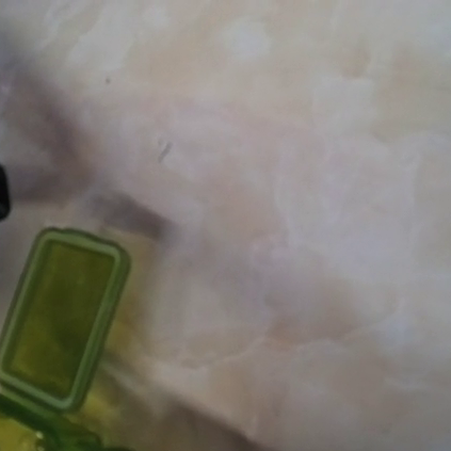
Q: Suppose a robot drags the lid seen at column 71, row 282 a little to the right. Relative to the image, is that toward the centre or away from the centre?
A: Toward the centre.
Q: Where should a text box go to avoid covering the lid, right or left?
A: Right.
